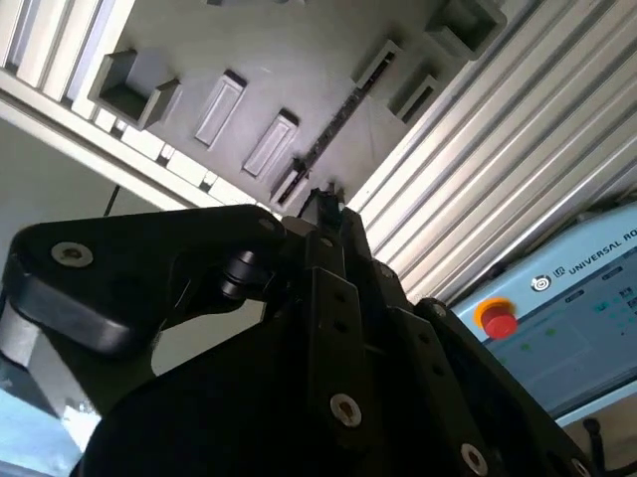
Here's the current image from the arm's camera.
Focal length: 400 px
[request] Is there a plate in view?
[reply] yes
